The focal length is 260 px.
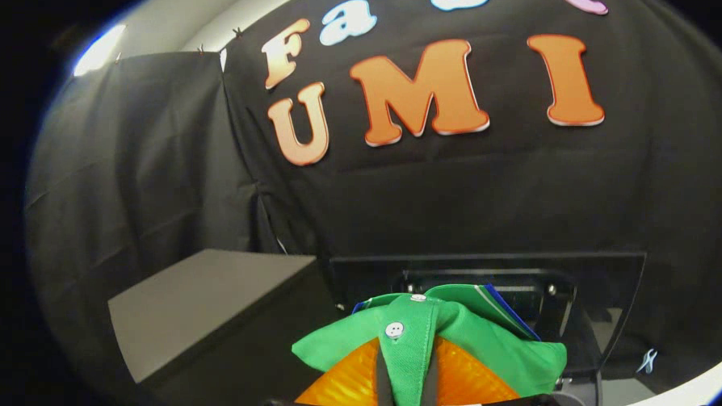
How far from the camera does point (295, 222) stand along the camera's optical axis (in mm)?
1207

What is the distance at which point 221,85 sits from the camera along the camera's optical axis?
1.202m

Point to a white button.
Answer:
(395,329)

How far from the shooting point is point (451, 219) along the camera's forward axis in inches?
29.04

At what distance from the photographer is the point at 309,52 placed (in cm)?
88.2

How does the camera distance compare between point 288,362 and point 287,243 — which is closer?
point 288,362

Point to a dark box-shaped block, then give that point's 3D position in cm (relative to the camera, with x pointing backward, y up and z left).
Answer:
[206, 309], at (-28.0, -14.9, 21.3)

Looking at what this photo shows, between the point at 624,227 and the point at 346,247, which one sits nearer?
the point at 624,227

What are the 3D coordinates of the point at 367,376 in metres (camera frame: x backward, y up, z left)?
(-0.089, -0.083, 0.001)

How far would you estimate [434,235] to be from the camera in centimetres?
78.5

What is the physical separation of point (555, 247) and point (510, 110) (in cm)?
44.6

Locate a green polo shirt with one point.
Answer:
(448, 333)

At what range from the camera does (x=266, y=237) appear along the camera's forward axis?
4.090 feet

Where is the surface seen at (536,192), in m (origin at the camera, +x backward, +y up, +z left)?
(-0.578, 0.044, -0.449)

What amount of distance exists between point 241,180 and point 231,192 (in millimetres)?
89

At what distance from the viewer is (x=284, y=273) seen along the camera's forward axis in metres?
0.353

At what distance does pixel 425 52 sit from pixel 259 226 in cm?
110.3

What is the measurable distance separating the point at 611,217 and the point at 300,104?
44.42 inches

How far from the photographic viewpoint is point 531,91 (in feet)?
1.707

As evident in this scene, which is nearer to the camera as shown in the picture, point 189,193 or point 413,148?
point 413,148
